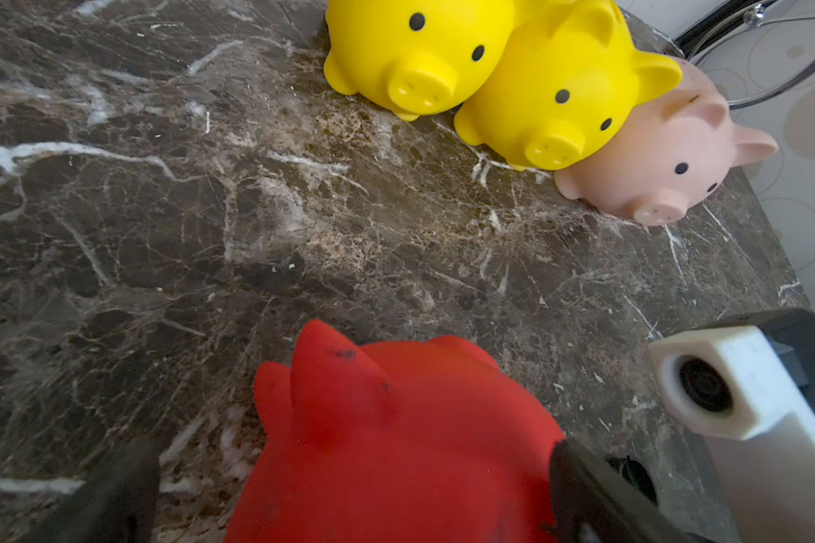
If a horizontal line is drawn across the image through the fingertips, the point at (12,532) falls below it.
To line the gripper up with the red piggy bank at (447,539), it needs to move 0.8 inches to the right.
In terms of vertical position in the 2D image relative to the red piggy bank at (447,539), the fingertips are further up.
